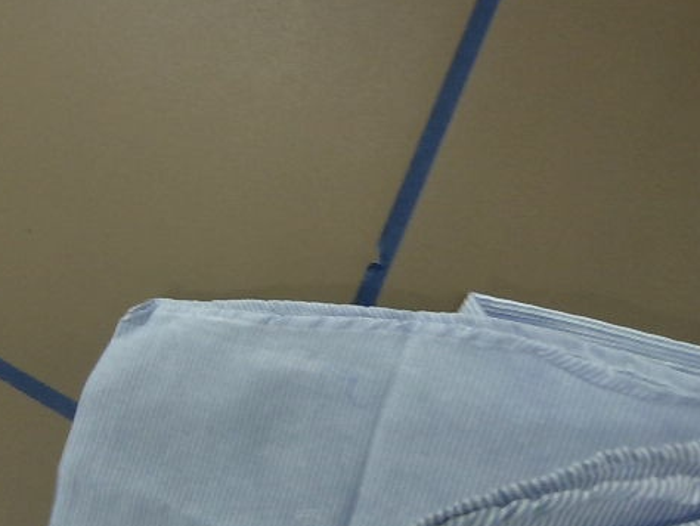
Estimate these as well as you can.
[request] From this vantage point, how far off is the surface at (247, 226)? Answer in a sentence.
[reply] That's 327 millimetres.
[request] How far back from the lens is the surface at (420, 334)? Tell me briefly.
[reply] Estimated at 294 millimetres.
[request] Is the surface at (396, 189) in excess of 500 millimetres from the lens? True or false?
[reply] False.
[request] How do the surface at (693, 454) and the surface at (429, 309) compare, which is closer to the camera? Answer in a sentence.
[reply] The surface at (693, 454) is the nearer one.
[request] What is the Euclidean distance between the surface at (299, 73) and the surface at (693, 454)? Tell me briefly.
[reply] Best guess: 232 millimetres.
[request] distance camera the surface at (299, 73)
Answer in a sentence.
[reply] I'd estimate 326 millimetres.
